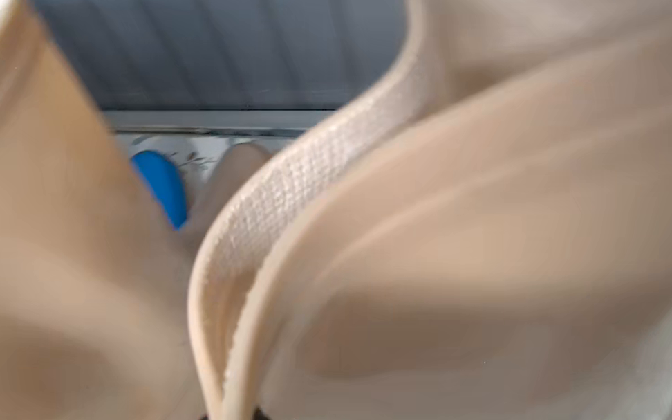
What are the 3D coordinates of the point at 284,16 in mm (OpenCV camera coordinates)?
(-43, -144, 363)

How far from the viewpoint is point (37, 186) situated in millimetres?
149

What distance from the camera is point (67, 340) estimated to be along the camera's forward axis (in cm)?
18.0

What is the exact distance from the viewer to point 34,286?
6.22 inches

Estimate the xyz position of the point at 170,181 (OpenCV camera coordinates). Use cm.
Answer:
(-14.5, -2.3, 38.2)

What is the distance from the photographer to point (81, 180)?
0.557 ft

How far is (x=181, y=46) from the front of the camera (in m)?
0.406

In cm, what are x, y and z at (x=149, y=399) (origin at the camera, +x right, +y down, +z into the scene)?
(-9.8, 9.2, 23.3)

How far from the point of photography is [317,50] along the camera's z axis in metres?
0.390

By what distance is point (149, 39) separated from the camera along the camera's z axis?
1.326 feet

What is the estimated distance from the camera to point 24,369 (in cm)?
16.2

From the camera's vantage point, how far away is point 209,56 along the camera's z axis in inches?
16.29
